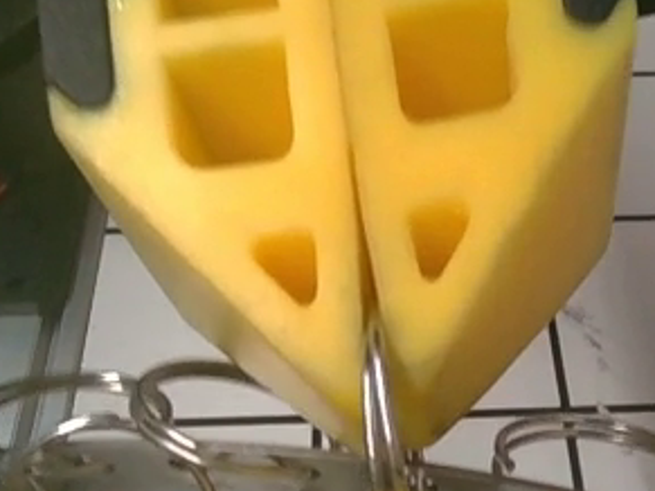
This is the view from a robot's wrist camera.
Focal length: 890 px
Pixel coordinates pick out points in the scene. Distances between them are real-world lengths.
how far away is pixel (611, 264) from pixel (174, 298)
Tell me briefly.
As the crow flies, pixel (174, 298) to pixel (611, 264) is 33.4cm.
So how far away from us is pixel (611, 264) in this picture? Tell me briefly.
The distance from the camera to pixel (611, 264) is 39.2cm.
the depth at pixel (244, 327)? Tell me briefly.
The camera's distance to pixel (244, 327) comes out to 7.7cm.
What's the depth to pixel (174, 298)? Tell me briefly.
From the lens, pixel (174, 298) is about 9.0cm away.
Check: pixel (566, 73) nearer than 14cm to camera? Return a boolean.
true
how far behind pixel (588, 172), depth-wise, is pixel (608, 311)? Answer in a sentence.
From the camera, pixel (608, 311) is more distant than pixel (588, 172) by 29.8cm.
Find the distance between pixel (440, 206) and the camera. Tell me briefly.
Along the camera's viewing axis, pixel (440, 206) is 7.2cm out.
